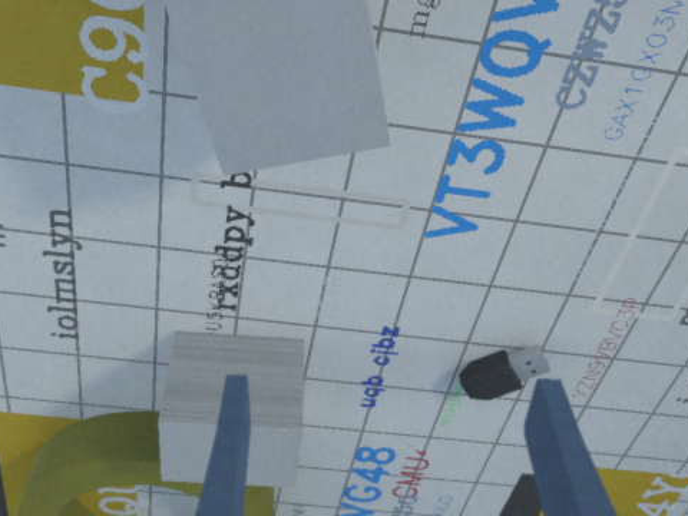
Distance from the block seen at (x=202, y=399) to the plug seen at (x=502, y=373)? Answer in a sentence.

The segment joining the plug seen at (x=502, y=373) and the block seen at (x=202, y=399) has a length of 110 mm.

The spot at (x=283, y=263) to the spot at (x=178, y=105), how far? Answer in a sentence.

The distance separating the spot at (x=283, y=263) and the spot at (x=178, y=105) is roughly 67 mm.

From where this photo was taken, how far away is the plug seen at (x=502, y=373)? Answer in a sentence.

Looking through the camera, the plug seen at (x=502, y=373) is about 289 mm away.

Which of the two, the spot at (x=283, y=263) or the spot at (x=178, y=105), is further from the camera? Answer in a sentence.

Of the two, the spot at (x=283, y=263) and the spot at (x=178, y=105), the farther is the spot at (x=283, y=263).

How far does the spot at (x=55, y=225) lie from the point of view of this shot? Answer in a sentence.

Looking through the camera, the spot at (x=55, y=225) is about 251 mm away.

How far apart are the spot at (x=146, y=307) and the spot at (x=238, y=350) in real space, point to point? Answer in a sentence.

Between the spot at (x=146, y=307) and the spot at (x=238, y=350), the distance is 36 mm.

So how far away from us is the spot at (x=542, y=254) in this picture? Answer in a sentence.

The distance between the camera and the spot at (x=542, y=254) comes out to 265 mm.

